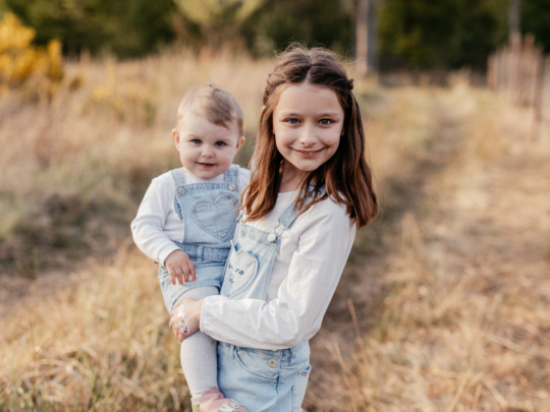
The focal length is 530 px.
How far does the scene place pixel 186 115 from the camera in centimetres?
153

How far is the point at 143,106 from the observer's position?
6.85 metres

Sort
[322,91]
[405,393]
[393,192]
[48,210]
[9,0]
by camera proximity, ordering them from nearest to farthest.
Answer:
[322,91] → [405,393] → [48,210] → [393,192] → [9,0]

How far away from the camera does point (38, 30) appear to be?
1957cm

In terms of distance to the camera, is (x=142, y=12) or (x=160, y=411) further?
(x=142, y=12)

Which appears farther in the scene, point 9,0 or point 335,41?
point 335,41

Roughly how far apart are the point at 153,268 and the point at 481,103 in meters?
13.9

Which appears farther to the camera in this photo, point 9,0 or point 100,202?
point 9,0

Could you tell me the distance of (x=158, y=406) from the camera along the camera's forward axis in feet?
7.03

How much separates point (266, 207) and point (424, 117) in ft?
32.7

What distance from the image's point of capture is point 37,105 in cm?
690

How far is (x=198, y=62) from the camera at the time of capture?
9490 millimetres

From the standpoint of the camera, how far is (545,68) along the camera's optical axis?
62.3ft

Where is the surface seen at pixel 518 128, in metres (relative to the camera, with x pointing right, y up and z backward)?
(5.14, 1.63, -11.45)

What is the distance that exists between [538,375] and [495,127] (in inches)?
328

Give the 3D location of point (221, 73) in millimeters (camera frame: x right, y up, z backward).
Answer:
(-906, 2228, -8835)

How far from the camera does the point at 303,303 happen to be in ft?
4.17

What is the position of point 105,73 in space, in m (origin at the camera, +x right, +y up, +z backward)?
(-2.92, 2.28, -8.92)

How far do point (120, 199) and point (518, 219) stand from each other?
3.91 meters

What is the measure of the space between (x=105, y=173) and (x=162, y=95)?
2945 mm

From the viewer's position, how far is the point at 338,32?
25607mm

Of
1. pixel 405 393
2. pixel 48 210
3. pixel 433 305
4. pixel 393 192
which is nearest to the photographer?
pixel 405 393

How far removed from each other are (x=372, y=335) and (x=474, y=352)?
571 millimetres
